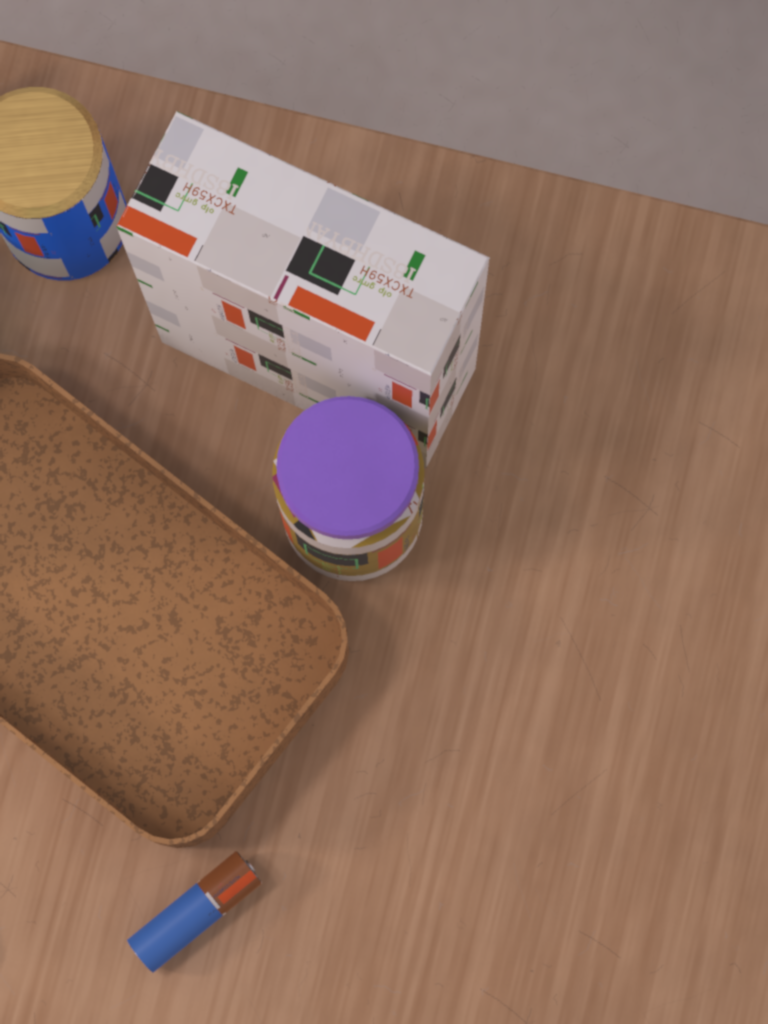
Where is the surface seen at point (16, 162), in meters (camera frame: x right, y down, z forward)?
(-0.176, -0.167, 1.198)

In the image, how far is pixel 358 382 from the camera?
1.170m

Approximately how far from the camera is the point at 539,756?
1269mm

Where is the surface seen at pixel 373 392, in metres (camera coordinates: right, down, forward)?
(-0.005, -0.056, 1.176)

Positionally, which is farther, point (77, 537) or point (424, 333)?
point (77, 537)

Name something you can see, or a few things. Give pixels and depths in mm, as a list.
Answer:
- box [302, 281]: 1092 mm
- jar [350, 487]: 1159 mm

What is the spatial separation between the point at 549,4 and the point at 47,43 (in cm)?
43.3

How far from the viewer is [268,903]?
4.125 ft

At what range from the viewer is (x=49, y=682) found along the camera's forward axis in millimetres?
1272

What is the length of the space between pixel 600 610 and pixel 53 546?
283 mm

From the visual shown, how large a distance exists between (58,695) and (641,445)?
32.6cm

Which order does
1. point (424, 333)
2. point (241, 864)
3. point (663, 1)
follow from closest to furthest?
point (424, 333) → point (241, 864) → point (663, 1)

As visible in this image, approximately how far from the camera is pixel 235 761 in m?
1.265

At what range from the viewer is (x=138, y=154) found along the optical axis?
4.348 feet

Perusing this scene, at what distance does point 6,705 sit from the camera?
1270mm

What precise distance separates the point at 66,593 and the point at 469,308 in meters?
0.292

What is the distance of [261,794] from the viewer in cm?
126.7

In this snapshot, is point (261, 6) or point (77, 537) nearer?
point (77, 537)
